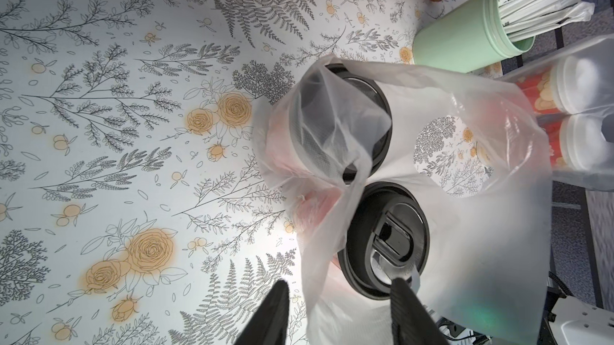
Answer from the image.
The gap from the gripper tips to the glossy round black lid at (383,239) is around 10.3 centimeters.
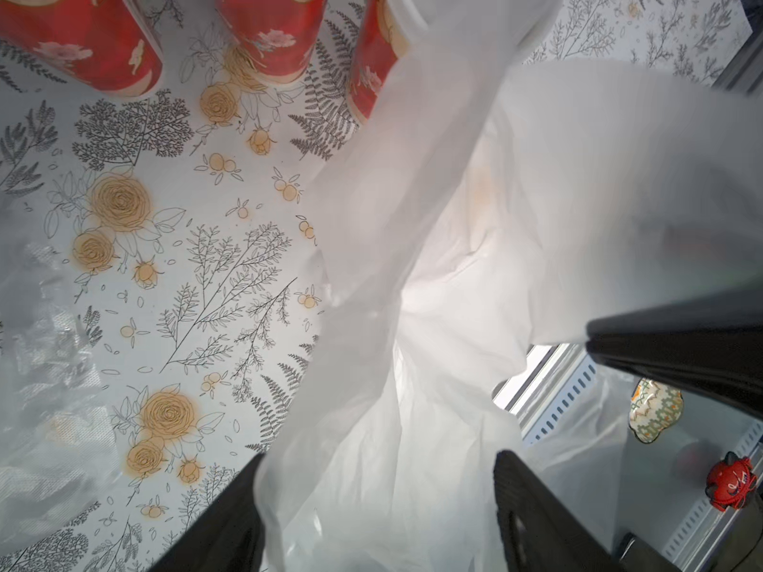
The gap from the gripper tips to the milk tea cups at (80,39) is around 23.0 centimeters.
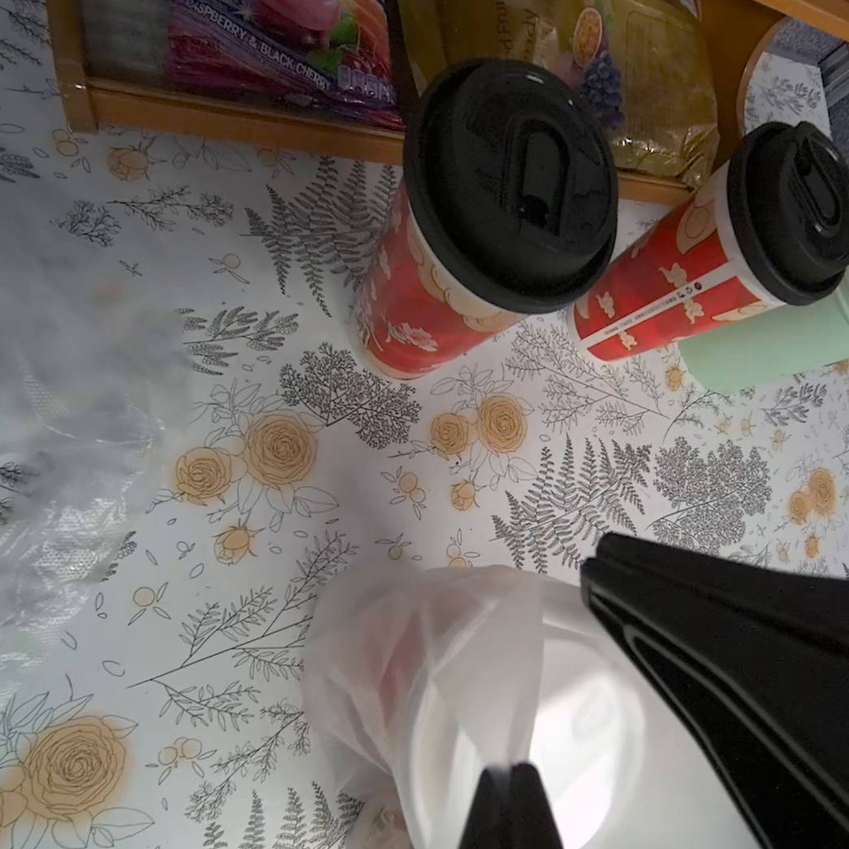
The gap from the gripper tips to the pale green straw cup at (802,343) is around 39.6 centimeters.
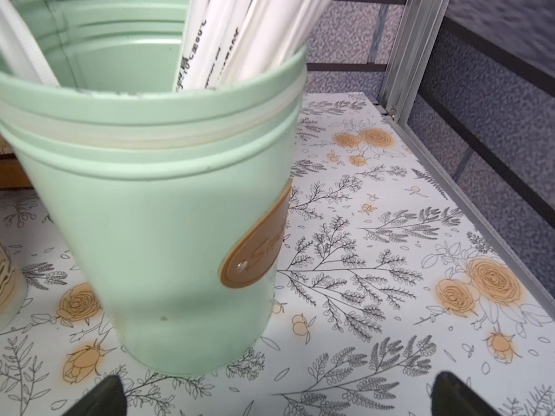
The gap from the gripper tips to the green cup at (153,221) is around 6.2 centimeters.
